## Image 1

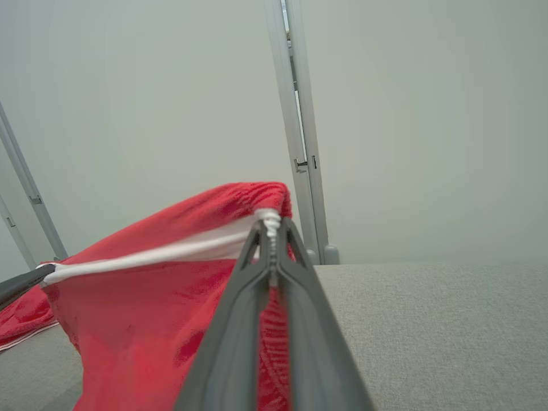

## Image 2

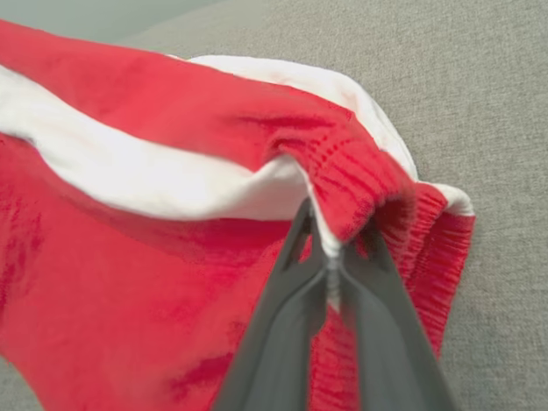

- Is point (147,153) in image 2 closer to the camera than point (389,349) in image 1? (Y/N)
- Y
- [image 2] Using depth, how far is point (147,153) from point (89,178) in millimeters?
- approximately 24mm
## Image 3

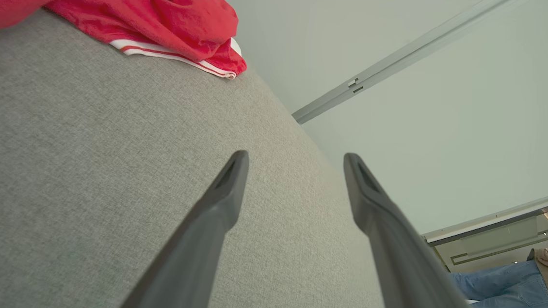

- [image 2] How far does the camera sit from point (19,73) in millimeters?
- approximately 180mm
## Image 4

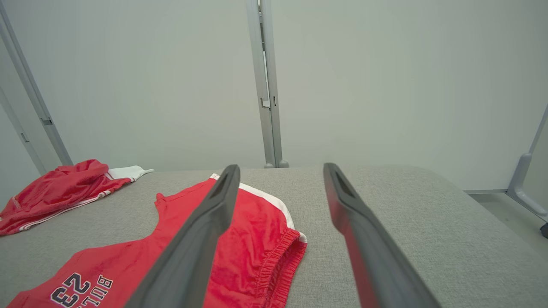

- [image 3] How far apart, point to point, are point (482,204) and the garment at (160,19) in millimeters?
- approximately 1361mm
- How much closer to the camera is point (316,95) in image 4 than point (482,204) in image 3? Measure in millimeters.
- 290mm
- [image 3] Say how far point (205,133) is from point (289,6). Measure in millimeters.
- approximately 527mm
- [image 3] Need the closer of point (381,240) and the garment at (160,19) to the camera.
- point (381,240)
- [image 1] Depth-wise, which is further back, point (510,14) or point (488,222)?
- point (488,222)
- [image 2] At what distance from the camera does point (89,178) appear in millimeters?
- approximately 153mm
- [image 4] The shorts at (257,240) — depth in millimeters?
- approximately 278mm
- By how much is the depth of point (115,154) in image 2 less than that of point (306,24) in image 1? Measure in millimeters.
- 446mm
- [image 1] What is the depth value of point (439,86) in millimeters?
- approximately 580mm
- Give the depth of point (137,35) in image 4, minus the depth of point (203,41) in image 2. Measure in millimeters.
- 359mm
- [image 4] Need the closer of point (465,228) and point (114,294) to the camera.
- point (114,294)
